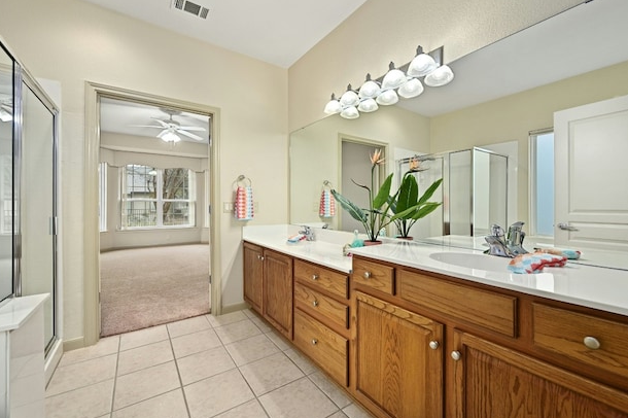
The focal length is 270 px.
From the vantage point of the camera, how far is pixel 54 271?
202 centimetres

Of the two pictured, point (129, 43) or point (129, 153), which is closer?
point (129, 43)

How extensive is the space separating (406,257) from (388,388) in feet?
2.04

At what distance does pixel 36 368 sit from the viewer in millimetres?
1128

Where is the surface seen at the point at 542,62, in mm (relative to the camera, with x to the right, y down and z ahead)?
(1082, -696, 1259)

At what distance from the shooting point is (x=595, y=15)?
1.12m

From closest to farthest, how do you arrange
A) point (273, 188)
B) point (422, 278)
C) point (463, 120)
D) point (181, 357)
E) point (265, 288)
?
point (422, 278) < point (463, 120) < point (181, 357) < point (265, 288) < point (273, 188)

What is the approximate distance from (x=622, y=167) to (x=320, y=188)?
1974mm

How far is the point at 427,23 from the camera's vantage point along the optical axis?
1.68m

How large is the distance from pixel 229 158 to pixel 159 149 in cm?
472

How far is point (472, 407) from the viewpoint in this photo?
97 cm

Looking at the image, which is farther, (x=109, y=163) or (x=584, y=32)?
(x=109, y=163)

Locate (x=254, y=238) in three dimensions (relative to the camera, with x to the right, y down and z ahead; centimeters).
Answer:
(-63, 31, 284)

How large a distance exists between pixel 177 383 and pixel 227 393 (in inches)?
14.4

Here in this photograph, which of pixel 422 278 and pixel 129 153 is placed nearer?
pixel 422 278

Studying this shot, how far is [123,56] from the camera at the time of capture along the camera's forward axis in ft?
7.57

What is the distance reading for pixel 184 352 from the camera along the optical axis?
6.87ft

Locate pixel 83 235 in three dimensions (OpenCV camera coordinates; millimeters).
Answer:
(-1865, 212, 2157)

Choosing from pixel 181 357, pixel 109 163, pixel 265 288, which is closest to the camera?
pixel 181 357

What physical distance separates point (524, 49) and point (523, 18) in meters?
0.15

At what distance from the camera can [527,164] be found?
1316 mm

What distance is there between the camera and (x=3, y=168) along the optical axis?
1312 mm

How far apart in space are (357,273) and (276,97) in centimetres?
246
